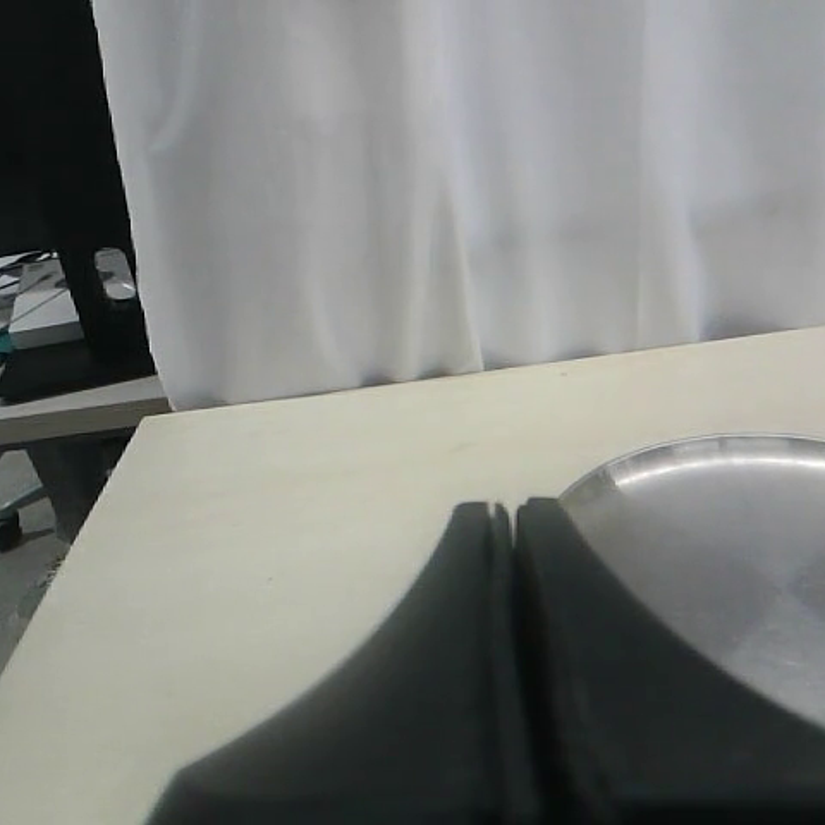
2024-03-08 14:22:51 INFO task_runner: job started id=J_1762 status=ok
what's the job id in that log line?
the job id is J_1762.
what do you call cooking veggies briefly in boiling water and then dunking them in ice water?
blanching
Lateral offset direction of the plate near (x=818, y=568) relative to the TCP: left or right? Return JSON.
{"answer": "right"}
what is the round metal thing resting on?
it's resting on the pale tabletop.
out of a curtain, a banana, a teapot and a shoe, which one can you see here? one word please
curtain
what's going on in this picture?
a dark two-fingered gripper is held over a pale tabletop with a round shiny metal dish on it, in front of a white curtain.
